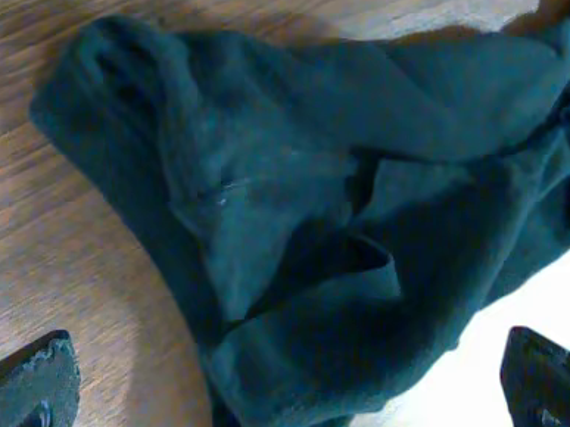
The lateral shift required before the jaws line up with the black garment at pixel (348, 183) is two centimetres to the right.
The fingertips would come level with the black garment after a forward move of nine centimetres.
